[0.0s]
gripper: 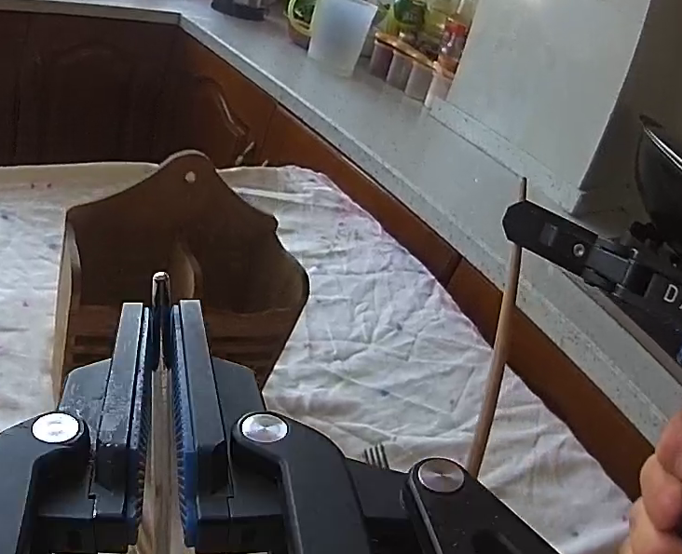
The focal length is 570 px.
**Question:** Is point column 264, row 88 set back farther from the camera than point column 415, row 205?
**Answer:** Yes

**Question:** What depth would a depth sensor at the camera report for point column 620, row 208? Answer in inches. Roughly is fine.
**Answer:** 40 in

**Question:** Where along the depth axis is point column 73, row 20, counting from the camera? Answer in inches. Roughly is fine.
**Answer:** 42 in

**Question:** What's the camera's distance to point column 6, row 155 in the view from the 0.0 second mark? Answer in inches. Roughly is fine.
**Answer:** 46 in

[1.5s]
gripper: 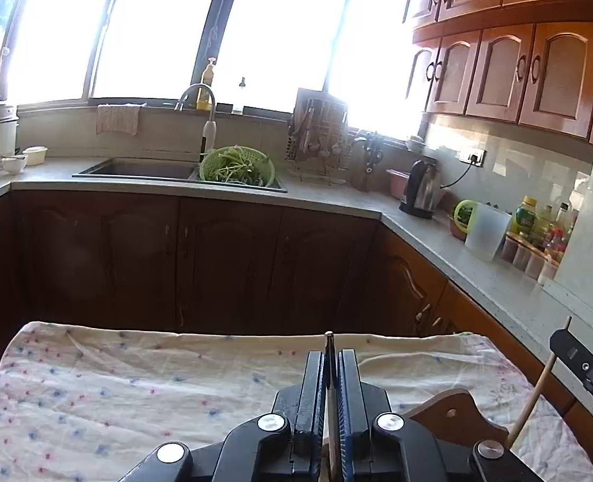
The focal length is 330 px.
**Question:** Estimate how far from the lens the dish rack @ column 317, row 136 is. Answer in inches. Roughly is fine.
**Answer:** 55 in

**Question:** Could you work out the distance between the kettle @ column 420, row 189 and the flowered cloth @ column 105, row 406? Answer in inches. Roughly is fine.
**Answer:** 49 in

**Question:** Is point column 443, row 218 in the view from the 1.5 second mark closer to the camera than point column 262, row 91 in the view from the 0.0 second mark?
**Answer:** No

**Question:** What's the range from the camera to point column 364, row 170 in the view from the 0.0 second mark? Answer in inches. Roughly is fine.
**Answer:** 33 in

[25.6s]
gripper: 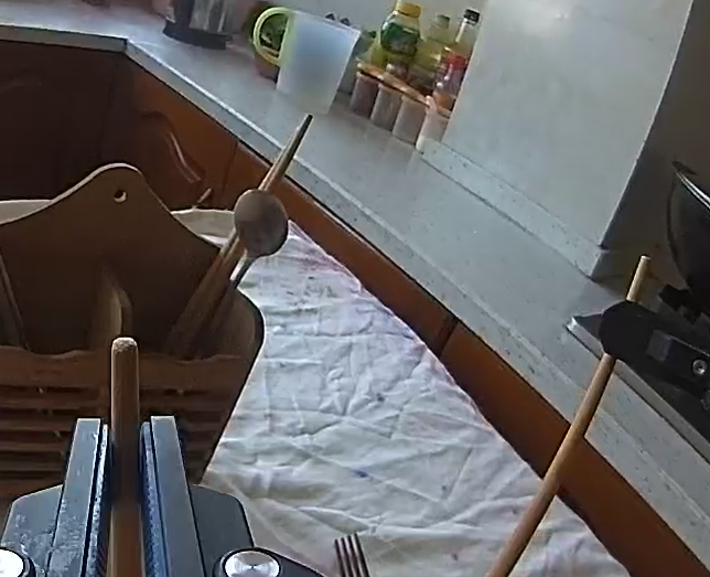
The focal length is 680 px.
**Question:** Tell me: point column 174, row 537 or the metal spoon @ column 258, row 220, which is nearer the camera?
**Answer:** Point column 174, row 537

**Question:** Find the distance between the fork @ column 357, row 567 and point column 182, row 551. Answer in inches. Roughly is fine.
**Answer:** 14 in

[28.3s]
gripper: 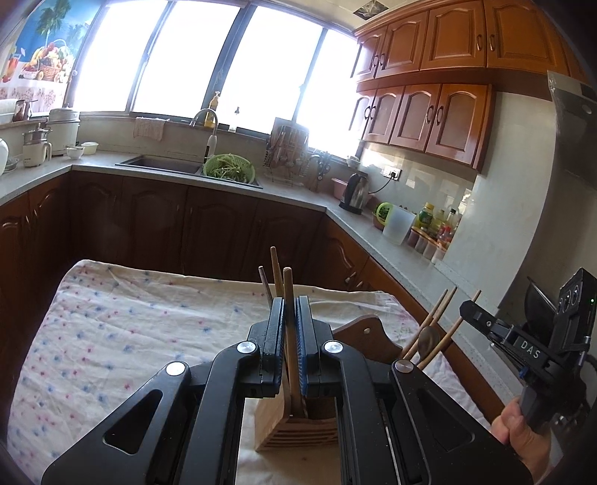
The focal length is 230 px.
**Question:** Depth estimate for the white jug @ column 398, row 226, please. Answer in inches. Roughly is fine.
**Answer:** 38 in

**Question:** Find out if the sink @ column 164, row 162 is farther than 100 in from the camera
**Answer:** No

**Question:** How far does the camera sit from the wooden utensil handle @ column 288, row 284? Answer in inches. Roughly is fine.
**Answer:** 5 in

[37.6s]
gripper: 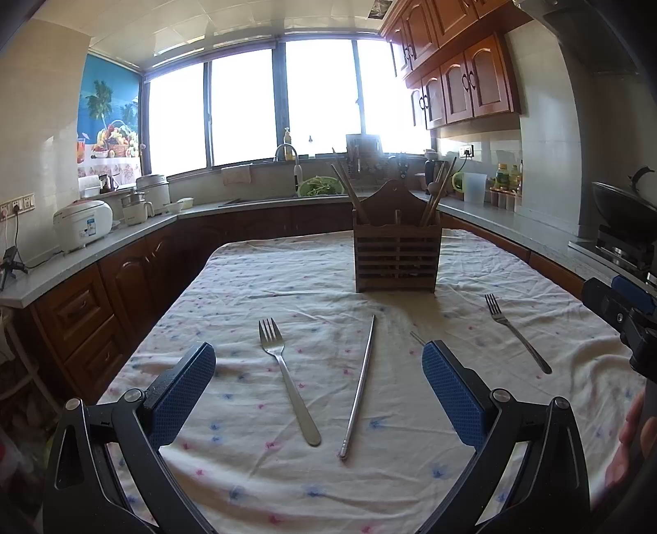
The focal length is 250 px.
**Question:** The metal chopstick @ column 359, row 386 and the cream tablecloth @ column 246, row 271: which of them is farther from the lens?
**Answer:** The cream tablecloth

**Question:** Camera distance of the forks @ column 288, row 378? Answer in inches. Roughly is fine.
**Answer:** 10 in

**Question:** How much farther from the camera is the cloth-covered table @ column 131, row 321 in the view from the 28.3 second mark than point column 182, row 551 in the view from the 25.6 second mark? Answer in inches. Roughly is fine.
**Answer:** 8 in

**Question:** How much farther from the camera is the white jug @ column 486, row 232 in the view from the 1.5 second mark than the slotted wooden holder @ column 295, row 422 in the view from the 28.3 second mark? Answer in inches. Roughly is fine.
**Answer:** 29 in

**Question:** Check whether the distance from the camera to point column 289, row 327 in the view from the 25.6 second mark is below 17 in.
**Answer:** No

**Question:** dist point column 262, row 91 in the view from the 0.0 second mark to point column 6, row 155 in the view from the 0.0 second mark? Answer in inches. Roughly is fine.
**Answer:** 26 in

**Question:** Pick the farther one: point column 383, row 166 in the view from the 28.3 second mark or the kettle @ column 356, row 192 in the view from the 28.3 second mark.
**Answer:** Point column 383, row 166 in the view from the 28.3 second mark

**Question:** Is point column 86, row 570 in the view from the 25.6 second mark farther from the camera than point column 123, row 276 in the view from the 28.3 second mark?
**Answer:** No

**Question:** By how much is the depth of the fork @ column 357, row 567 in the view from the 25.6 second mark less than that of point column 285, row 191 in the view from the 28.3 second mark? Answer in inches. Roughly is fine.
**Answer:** 34 in

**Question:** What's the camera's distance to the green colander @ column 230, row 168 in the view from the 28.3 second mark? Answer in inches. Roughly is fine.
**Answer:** 49 in

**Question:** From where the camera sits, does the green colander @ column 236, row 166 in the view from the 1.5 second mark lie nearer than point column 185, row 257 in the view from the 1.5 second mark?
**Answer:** No

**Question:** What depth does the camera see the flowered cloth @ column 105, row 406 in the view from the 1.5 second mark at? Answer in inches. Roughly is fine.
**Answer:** 11 in

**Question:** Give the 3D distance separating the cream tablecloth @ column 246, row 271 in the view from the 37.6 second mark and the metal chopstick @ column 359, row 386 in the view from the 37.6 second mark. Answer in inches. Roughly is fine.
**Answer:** 15 in

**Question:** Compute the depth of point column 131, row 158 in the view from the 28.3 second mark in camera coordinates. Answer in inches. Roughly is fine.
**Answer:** 42 in

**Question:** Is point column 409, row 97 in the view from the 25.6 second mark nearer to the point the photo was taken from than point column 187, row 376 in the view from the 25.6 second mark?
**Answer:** No

